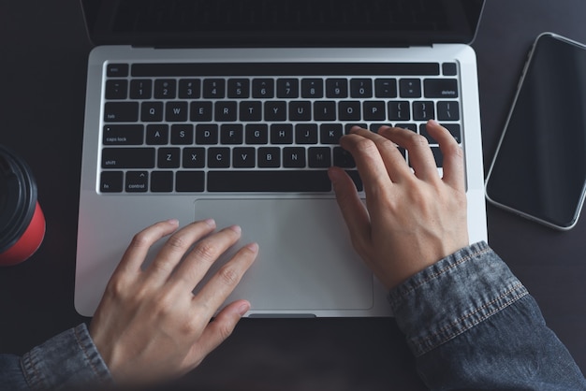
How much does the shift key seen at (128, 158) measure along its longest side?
4.0 centimeters
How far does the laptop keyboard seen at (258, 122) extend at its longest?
27.7 centimeters
